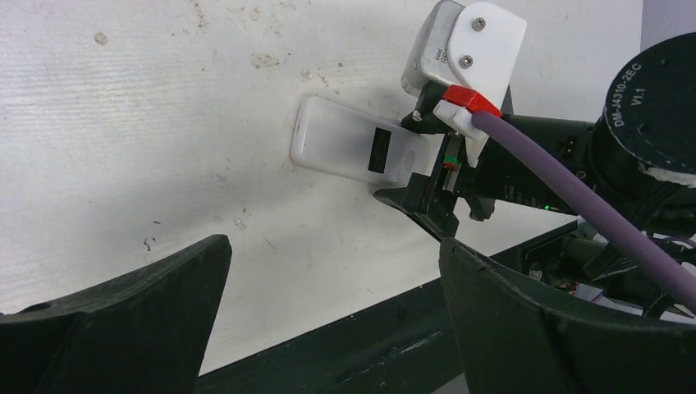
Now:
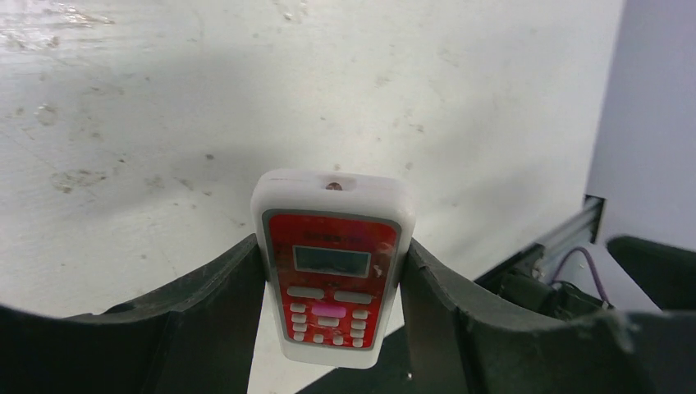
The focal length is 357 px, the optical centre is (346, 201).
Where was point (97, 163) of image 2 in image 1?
[275, 52]
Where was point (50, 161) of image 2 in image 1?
[251, 44]
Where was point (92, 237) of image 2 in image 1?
[266, 105]
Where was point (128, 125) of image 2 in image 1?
[295, 30]
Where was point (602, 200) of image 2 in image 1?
hidden
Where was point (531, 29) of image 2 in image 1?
[564, 15]
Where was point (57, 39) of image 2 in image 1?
out of view
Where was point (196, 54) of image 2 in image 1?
out of view
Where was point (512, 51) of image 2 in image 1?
[550, 30]
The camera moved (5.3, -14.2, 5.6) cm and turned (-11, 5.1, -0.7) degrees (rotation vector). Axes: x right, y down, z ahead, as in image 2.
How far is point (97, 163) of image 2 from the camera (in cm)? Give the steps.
Match in image 1: (275, 52)
Lens distortion: small
Corrected for the turn = (275, 52) rotated by (11, -5.1, 0.7) degrees = (234, -43)
Disparity in y = -43 - 163 = -206 px
Pixels from centre = -43 - 201 = -244 px
Depth = (focal length * move down - pixels from centre * move ahead) / disparity = (357 * (-14.2) - (-244) * 5.6) / (-206) = (-5069.4 - (-1366.4)) / (-206) = -3703 / (-206) = 18.0 cm
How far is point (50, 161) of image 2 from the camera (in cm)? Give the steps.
Match in image 1: (251, 44)
Lens distortion: small
Corrected for the turn = (251, 44) rotated by (11, -5.1, 0.7) degrees = (205, -55)
Disparity in y = -55 - 161 = -216 px
Pixels from centre = -55 - 201 = -256 px
Depth = (focal length * move down - pixels from centre * move ahead) / disparity = (357 * (-14.2) - (-256) * 5.6) / (-216) = (-5069.4 - (-1433.6)) / (-216) = -3635.8 / (-216) = 16.8 cm
